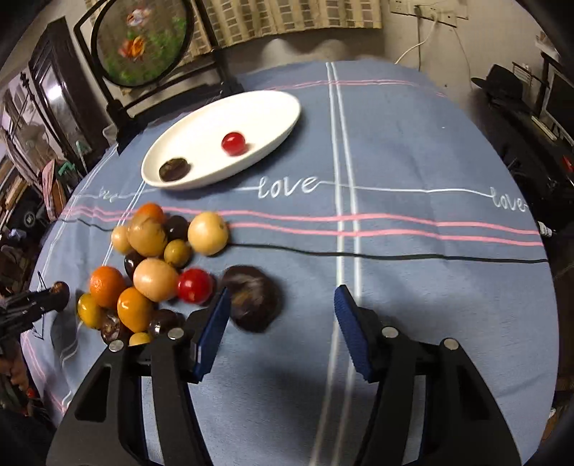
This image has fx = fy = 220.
Question: Does the surface at [450, 172] lie farther from the camera than the surface at [273, 96]?
Answer: no

Question: Does the surface at [368, 371] lie farther from the camera than the surface at [102, 307]?
Answer: no

Question: Does the surface at [311, 315] lie farther from the camera than the surface at [219, 137]?
Answer: no

Question: what depth is the surface at [379, 56] at
Tell me briefly.
Answer: 27.2 inches or so.

Question: If I drew a straight line from the surface at [379, 56] to the surface at [450, 172], how long would it be? Tell me briefly.
Answer: About 37.3 inches apart.

Question: Distance, the surface at [311, 315] to the surface at [219, 137]? Tell me briefly.
Answer: Looks like 11.9 inches.

Question: how far the surface at [273, 96] from the surface at [368, 371]
Tell me briefly.
Answer: Close to 15.2 inches.

